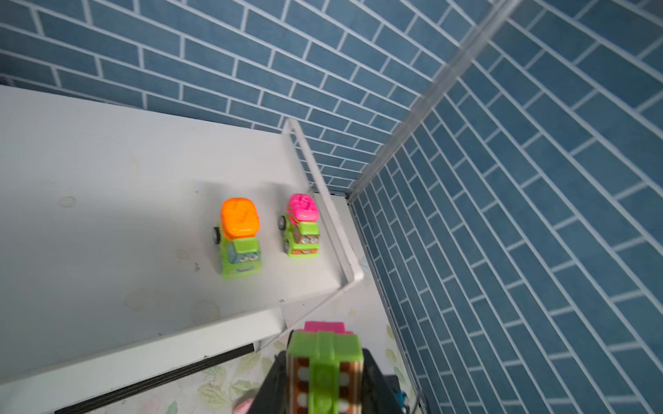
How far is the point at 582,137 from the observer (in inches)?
16.34

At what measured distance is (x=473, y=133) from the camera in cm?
56.0

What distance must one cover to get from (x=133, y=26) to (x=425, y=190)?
0.70 meters

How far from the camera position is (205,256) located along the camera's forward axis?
0.18 meters

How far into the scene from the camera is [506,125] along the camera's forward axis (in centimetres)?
50.7

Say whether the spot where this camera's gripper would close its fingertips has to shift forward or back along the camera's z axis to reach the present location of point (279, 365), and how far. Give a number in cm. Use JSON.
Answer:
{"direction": "back", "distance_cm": 1.7}

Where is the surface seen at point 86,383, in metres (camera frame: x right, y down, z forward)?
(-0.241, 0.153, 0.234)

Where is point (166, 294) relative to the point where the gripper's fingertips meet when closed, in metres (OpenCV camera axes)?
(-0.106, -0.005, 0.062)

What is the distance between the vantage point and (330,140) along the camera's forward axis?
70.3 cm

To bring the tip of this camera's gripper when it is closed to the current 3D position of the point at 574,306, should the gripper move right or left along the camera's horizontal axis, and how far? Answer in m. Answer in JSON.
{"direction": "right", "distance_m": 0.449}

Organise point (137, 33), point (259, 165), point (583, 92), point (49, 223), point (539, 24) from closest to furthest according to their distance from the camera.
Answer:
point (49, 223), point (259, 165), point (137, 33), point (583, 92), point (539, 24)

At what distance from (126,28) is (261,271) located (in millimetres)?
468

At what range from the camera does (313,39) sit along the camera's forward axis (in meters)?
0.46

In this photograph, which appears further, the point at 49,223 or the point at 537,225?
the point at 537,225

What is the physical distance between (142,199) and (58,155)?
0.06 meters

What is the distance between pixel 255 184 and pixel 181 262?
9.8 centimetres

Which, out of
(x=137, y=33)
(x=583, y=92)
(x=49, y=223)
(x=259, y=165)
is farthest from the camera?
(x=583, y=92)

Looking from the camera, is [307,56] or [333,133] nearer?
[307,56]

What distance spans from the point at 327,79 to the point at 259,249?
0.50 metres

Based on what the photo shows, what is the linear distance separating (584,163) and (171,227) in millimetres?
632

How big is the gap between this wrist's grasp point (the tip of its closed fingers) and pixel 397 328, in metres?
0.71

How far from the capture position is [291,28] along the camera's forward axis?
0.44 m

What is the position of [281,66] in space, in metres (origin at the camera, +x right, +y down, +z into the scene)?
(-0.090, -0.307, 0.490)

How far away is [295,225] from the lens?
0.676 feet

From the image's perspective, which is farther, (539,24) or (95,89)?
(539,24)

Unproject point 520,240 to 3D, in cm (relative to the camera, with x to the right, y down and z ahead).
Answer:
(40.9, 3.6, 48.1)

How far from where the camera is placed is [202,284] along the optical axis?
170 mm
